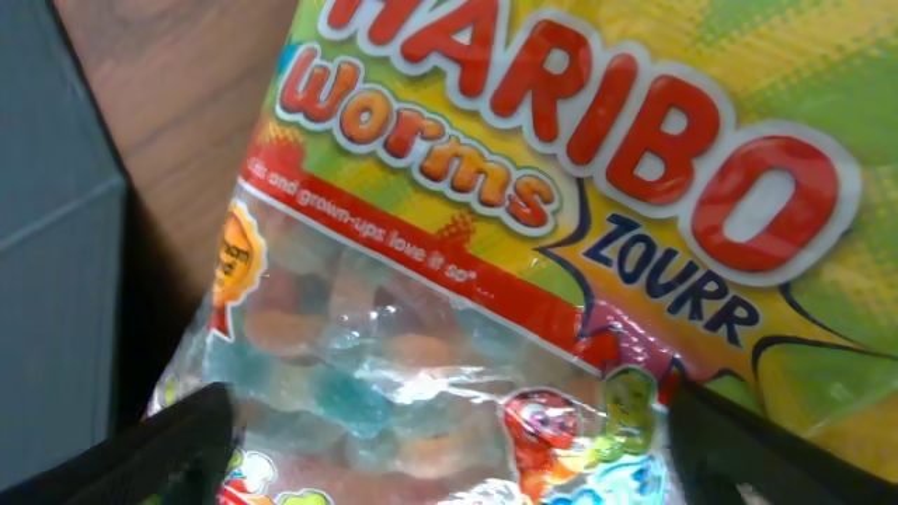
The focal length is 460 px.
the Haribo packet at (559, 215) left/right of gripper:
Right.
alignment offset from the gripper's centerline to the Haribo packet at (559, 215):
Right by 22 mm, up by 41 mm.
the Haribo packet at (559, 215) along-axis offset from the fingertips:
11 mm.
